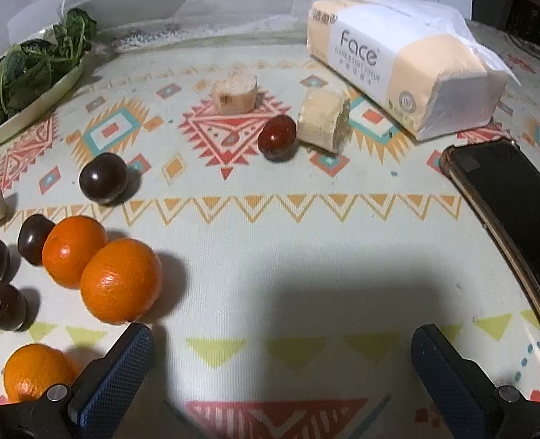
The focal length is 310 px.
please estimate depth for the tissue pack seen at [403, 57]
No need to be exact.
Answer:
15 cm
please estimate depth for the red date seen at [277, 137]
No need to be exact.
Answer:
16 cm
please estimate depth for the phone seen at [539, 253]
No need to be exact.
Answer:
12 cm
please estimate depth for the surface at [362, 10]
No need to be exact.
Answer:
18 cm
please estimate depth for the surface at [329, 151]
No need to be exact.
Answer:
16 cm
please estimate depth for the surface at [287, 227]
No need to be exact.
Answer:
14 cm
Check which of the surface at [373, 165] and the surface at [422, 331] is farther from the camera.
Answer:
the surface at [373, 165]
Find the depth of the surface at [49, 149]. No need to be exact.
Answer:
19 cm
